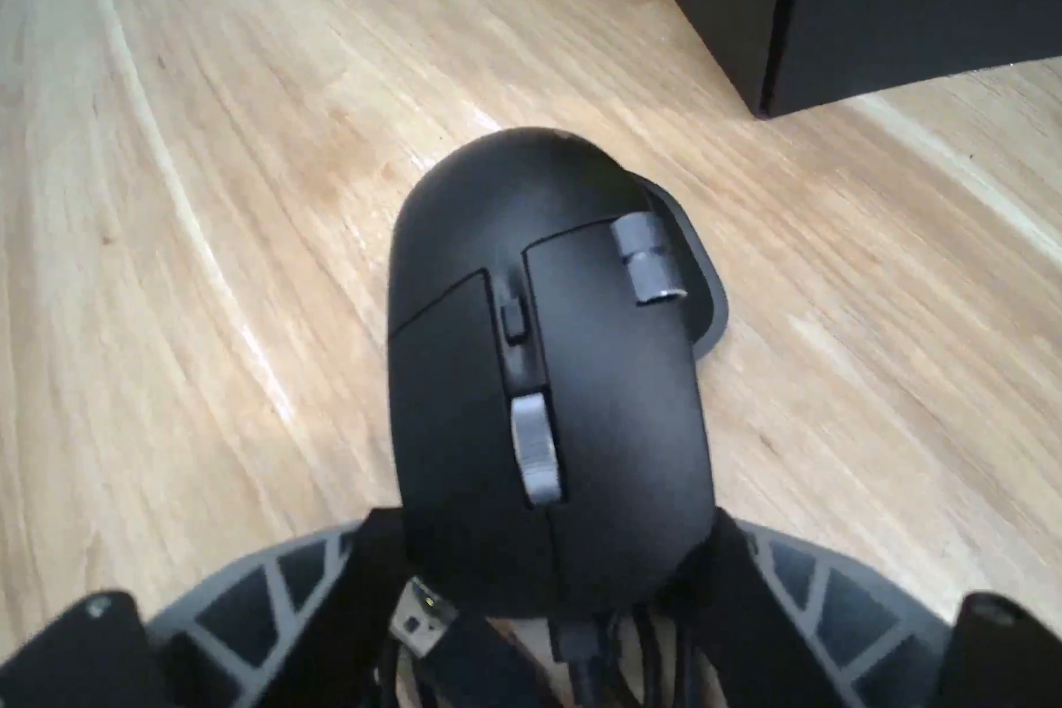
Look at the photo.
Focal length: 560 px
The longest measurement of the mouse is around 94 millimetres.
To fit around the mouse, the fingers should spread 57 millimetres.
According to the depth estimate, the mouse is 93 millimetres from the camera.
